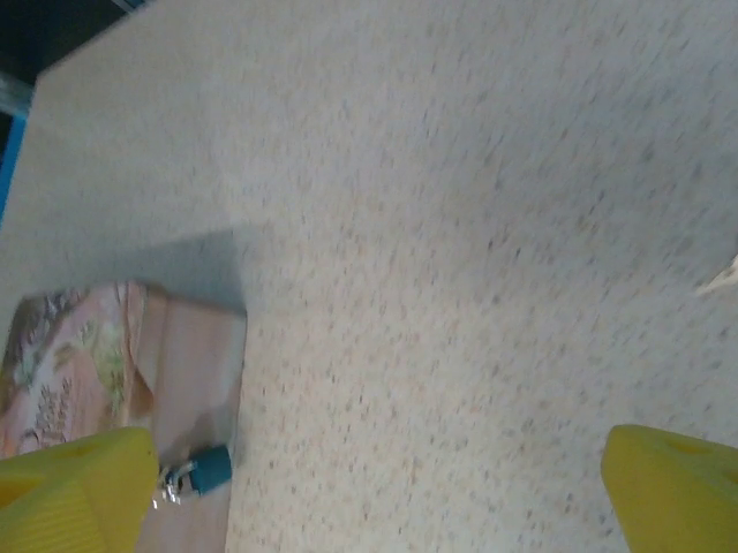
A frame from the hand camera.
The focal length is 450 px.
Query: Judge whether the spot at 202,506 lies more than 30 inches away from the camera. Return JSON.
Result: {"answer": false}
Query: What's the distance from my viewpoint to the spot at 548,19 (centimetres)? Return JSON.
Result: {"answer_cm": 26.7}
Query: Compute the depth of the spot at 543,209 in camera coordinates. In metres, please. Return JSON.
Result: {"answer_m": 0.242}
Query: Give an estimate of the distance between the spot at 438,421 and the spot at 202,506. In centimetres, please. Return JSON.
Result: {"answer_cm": 17.0}
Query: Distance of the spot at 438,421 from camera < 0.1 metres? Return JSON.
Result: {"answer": false}
